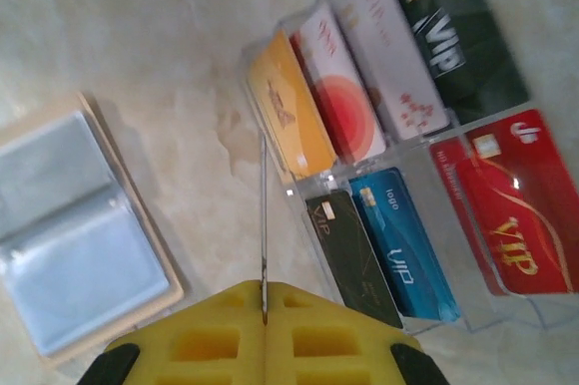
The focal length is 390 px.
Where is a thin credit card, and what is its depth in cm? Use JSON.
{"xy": [417, 282], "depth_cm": 21.6}
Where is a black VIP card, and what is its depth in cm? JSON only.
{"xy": [449, 15], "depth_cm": 18.6}
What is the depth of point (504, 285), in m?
0.200
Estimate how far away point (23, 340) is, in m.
0.260
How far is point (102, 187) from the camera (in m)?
0.263
